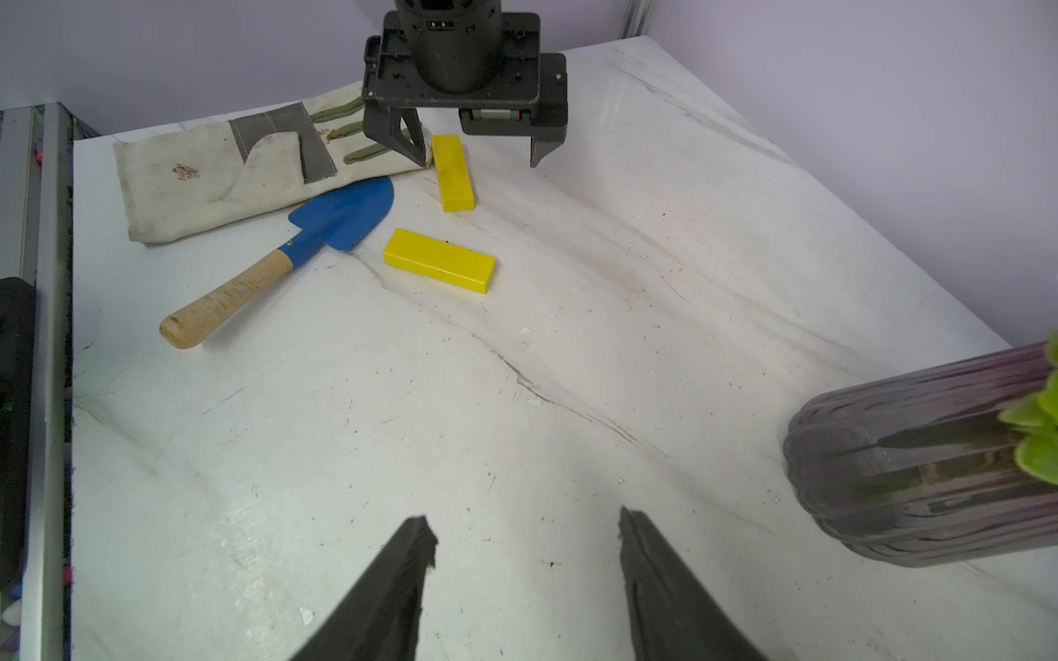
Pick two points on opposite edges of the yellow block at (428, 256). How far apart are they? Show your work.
Actual size: about 9.2 cm
Opposite edges: (388, 244), (490, 276)
Size in the image = sqrt((490 - 388)^2 + (276 - 244)^2) = 107 px
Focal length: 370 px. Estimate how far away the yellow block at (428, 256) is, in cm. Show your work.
Distance = focal length * actual size / size in the image = 370 * 9.2 / 107 = 31.8 cm
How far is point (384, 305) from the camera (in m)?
0.302
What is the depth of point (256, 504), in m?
0.223
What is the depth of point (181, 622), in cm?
19.4
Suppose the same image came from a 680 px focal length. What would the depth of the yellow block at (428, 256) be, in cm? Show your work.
Distance = focal length * actual size / size in the image = 680 * 9.2 / 107 = 58.5 cm
